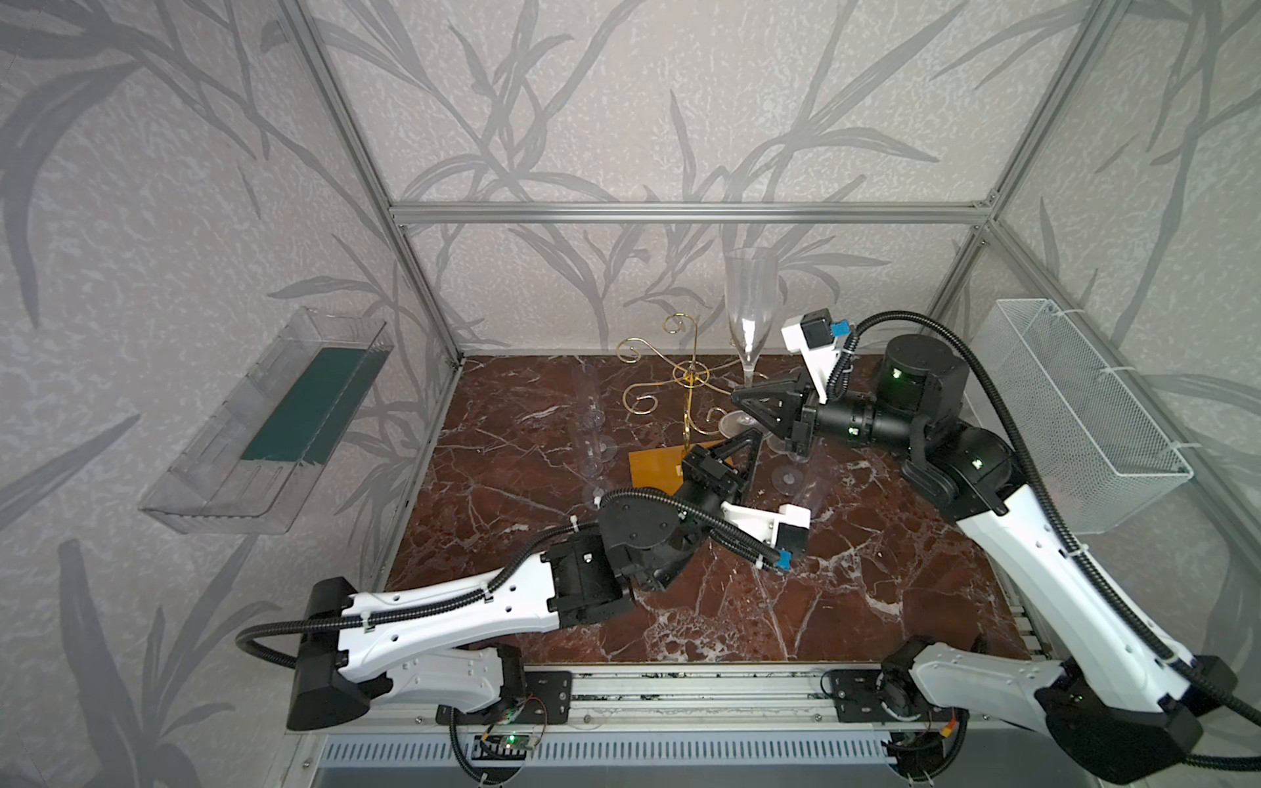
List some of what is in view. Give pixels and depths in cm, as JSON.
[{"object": "green circuit board", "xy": [520, 741], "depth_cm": 71.5}, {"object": "aluminium frame crossbar", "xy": [960, 211], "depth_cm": 96.0}]
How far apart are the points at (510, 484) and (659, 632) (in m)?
0.421
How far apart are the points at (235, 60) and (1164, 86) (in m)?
1.259
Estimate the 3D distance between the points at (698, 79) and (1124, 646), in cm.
89.8
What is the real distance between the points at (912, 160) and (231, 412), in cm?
117.8
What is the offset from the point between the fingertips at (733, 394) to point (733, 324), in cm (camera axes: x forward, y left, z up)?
-5.1, 0.8, 7.7
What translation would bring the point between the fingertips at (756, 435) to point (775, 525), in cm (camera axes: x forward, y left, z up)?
-8.2, -0.3, -8.4
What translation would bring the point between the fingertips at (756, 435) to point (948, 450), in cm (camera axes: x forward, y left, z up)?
-12.1, -15.4, -0.4
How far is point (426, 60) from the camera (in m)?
0.785
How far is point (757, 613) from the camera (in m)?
0.837
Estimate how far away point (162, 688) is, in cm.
55.3
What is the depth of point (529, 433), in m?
1.085
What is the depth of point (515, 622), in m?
0.450
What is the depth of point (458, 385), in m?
1.177
